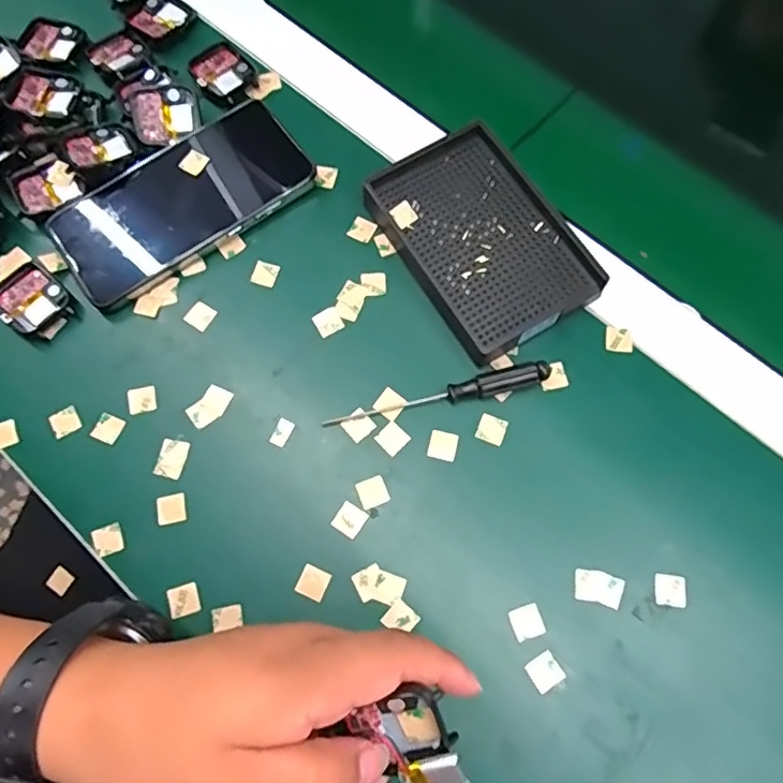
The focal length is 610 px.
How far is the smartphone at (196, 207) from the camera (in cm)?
39.1
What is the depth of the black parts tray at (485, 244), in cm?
37.6
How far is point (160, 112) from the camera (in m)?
0.401
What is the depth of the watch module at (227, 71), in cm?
42.2
